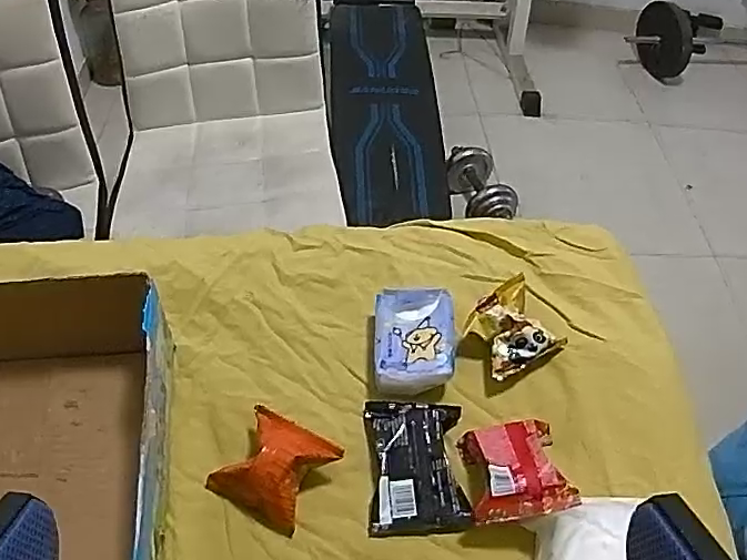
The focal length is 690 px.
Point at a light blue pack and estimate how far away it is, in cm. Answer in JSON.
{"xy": [414, 342], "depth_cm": 60.3}
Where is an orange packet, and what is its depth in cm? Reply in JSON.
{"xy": [275, 467], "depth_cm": 52.1}
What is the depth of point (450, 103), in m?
2.042
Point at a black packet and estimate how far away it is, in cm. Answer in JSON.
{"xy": [414, 467], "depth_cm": 54.6}
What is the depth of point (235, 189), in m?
1.202
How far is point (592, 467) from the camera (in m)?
0.547
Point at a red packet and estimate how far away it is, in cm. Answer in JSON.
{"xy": [514, 475], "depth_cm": 50.4}
